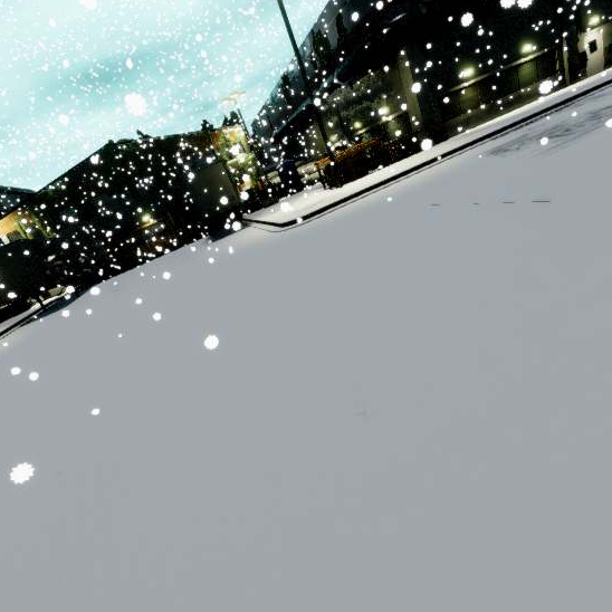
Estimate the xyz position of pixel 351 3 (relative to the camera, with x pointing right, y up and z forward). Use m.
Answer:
(2.87, 19.32, 23.19)

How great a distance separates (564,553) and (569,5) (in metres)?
32.4

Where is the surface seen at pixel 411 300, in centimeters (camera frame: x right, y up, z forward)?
(136, 6, 465)

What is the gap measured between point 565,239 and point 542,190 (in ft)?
9.16

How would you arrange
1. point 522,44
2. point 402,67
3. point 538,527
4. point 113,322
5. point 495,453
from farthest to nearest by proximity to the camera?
point 522,44
point 402,67
point 113,322
point 495,453
point 538,527

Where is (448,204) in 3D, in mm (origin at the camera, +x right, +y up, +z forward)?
(3336, 2368, 8498)

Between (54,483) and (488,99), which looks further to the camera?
(488,99)

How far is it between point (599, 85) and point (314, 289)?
66.0 feet

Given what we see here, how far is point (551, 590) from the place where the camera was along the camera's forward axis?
1574mm

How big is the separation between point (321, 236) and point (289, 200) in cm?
1604

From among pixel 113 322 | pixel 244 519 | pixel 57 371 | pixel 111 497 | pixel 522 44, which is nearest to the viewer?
pixel 244 519

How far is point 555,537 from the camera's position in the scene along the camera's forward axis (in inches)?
68.6

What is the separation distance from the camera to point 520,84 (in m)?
23.3

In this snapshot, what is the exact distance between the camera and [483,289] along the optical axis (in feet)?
13.8

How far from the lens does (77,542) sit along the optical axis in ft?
9.54

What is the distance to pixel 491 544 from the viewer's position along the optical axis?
71.5 inches

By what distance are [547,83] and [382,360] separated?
508 centimetres

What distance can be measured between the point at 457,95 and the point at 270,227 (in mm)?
15164

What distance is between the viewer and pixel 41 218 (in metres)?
31.9

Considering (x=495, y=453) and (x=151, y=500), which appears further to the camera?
(x=151, y=500)

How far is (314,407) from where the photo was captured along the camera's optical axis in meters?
3.38

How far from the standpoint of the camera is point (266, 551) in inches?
87.7

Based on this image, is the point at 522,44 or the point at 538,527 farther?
the point at 522,44
